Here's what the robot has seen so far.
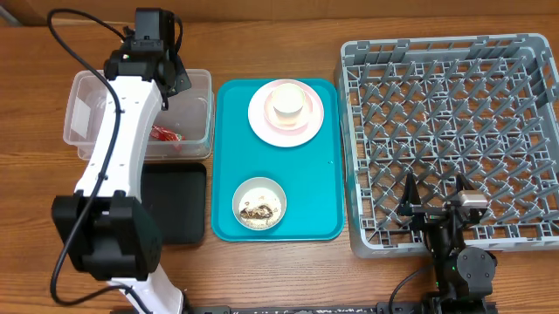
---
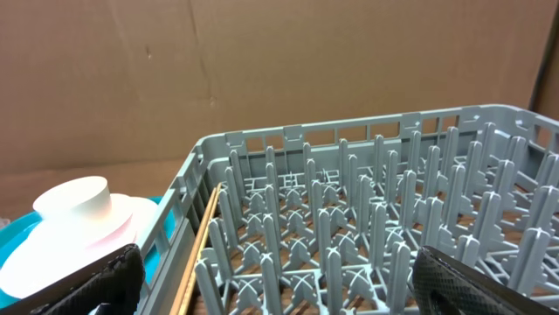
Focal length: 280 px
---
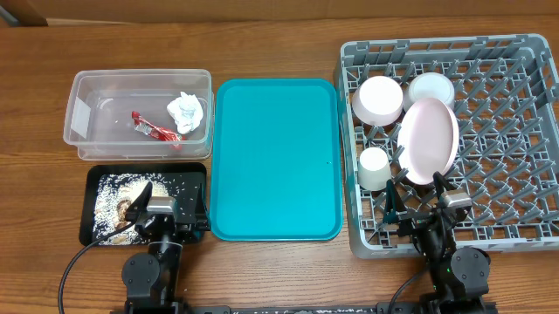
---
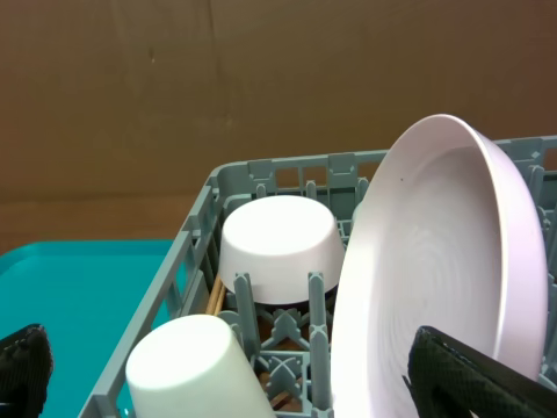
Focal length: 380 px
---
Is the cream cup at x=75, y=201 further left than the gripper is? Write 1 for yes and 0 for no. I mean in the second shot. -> 1
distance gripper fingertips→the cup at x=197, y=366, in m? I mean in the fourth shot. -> 0.082 m.
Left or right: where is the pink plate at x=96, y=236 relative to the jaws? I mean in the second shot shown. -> Left.
